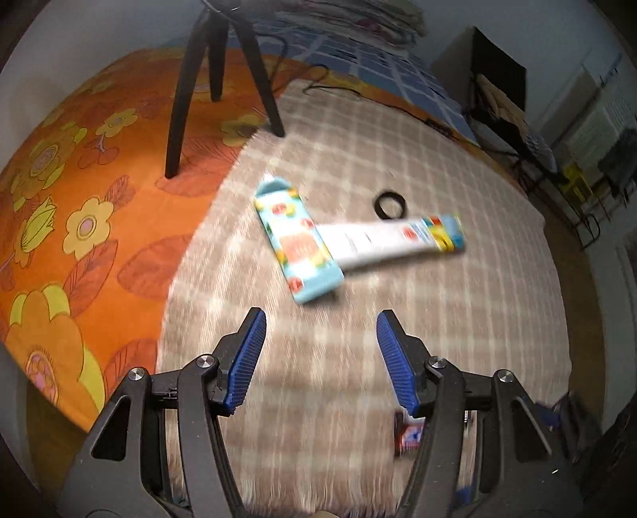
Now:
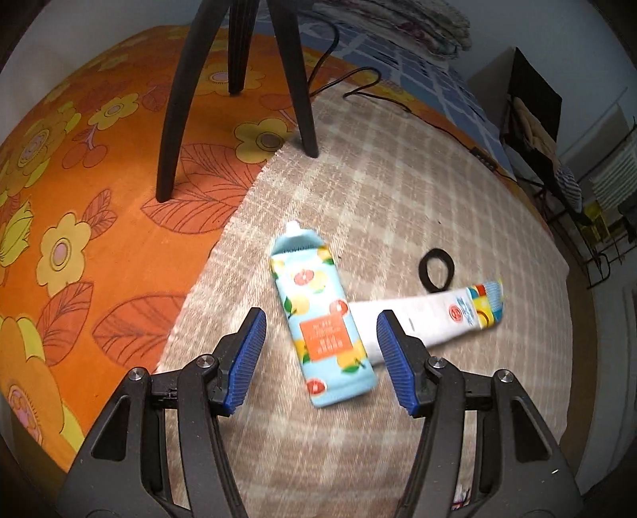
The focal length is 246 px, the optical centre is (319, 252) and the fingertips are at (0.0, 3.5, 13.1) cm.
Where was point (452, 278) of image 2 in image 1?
[405, 212]
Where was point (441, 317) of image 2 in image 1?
[397, 236]
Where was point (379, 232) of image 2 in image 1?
[338, 182]
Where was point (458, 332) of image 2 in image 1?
[415, 247]
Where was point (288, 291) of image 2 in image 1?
[268, 218]
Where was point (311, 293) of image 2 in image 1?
[285, 218]
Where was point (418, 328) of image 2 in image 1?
[375, 242]
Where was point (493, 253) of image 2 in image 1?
[450, 199]
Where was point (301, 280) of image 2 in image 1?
[277, 211]
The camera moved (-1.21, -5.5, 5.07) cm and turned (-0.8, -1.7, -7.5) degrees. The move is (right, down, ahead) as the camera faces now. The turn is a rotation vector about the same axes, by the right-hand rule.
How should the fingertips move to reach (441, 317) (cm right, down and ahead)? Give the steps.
Match in image 1: (397, 236)
Lens distortion: too large to triangulate
Depth by eye ≈ 15.8 cm
Right of the camera ≈ 8.9 cm
Down from the camera ≈ 4.7 cm
From the fingertips = (right, down, depth) − fingertips = (8.9, 4.7, 15.8) − (0.0, 3.5, 13.1) = (8.9, 1.2, 2.7) cm
If I closed now, would that point be between the fingertips? no
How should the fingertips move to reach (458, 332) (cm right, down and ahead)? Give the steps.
Match in image 1: (415, 247)
Lens distortion: too large to triangulate
Depth by eye ≈ 15.8 cm
Right of the camera ≈ 10.6 cm
Down from the camera ≈ 6.1 cm
From the fingertips = (right, down, depth) − fingertips = (10.6, 6.1, 15.8) − (0.0, 3.5, 13.1) = (10.6, 2.6, 2.7) cm
If I closed now, would that point be between the fingertips? no
